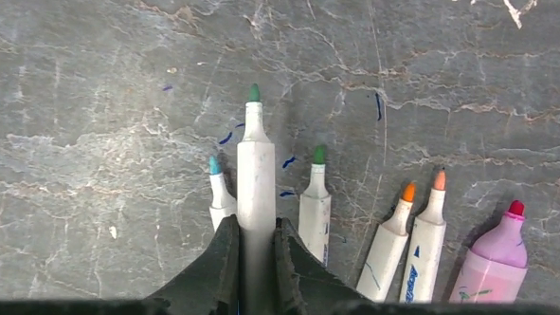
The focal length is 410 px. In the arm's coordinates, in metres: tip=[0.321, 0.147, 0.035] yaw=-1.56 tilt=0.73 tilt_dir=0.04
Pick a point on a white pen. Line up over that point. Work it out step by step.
White pen: pixel (256, 178)
Going straight down, the gripper lands at: (259, 225)
Offset right in the image ≈ -0.001 m
Offset up in the image ≈ 0.018 m
Image right, in the arm's axes = (cos(yaw), sin(yaw)) = (cos(-1.56), sin(-1.56)) = (0.011, -1.000)
Image up, in the arm's axes = (-sin(yaw), cos(yaw)) = (1.000, 0.011)
Move = offset right × image right + offset up × image up = -0.001 × (0.011, -1.000) + 0.018 × (1.000, 0.011) = (0.018, 0.001) m
New position = tip + move = (0.321, 0.147) + (0.018, 0.001) = (0.339, 0.148) m
Distance to move = √(0.018² + 0.001²) = 0.018 m
Lined up to begin with (within 0.02 m)? 0.018 < 0.02, so yes
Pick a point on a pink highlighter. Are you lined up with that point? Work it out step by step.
Pink highlighter: pixel (495, 259)
Going straight down, the gripper lands at: (259, 225)
Offset right in the image ≈ 0.095 m
Offset up in the image ≈ -0.018 m
Image right, in the arm's axes = (cos(yaw), sin(yaw)) = (cos(-1.56), sin(-1.56)) = (0.011, -1.000)
Image up, in the arm's axes = (-sin(yaw), cos(yaw)) = (1.000, 0.011)
Move = offset right × image right + offset up × image up = 0.095 × (0.011, -1.000) + (-0.018) × (1.000, 0.011) = (-0.017, -0.095) m
New position = tip + move = (0.321, 0.147) + (-0.017, -0.095) = (0.304, 0.052) m
Distance to move = √((-0.017)² + (-0.095)²) = 0.097 m
Lined up (within 0.02 m)? 0.097 ≥ 0.02, so no
